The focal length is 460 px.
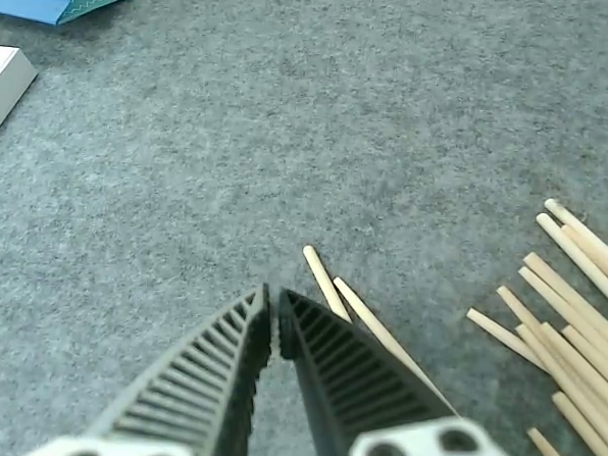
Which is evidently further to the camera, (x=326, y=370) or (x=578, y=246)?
(x=578, y=246)

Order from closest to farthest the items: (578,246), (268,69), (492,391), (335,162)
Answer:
(492,391) < (578,246) < (335,162) < (268,69)

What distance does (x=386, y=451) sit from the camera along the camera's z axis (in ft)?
0.235

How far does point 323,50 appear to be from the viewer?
0.991 feet

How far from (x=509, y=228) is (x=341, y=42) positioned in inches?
6.49

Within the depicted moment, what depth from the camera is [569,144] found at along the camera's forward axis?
242 millimetres

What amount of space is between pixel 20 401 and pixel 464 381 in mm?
198

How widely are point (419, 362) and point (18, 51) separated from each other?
1.044 ft

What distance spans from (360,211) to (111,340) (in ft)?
0.448

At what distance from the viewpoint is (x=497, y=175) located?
0.238 metres

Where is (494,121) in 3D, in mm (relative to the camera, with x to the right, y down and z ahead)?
(106, -59, 255)

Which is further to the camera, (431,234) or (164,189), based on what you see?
(164,189)

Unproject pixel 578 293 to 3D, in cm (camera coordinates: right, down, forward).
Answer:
(12.1, 2.9, 20.3)

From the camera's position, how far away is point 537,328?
0.637 ft

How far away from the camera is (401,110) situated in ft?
0.878

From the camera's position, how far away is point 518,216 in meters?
0.225

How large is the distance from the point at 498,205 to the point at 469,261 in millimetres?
35

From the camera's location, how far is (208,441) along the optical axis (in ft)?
0.252

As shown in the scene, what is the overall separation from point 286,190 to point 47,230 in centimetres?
13.5

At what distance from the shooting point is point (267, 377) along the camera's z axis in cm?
20.2

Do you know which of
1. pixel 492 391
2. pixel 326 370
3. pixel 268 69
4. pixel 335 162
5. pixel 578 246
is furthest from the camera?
pixel 268 69

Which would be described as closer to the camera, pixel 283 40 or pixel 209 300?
pixel 209 300

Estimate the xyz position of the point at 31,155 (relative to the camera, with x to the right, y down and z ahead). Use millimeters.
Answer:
(-170, -45, 288)
